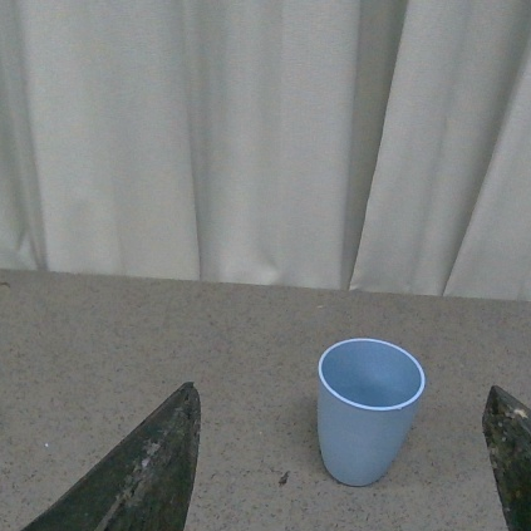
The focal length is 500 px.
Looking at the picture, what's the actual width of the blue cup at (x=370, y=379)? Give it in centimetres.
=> 7.1cm.
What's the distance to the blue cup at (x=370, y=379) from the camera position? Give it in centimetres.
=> 42.3cm.
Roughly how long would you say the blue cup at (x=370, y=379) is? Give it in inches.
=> 4.5in.
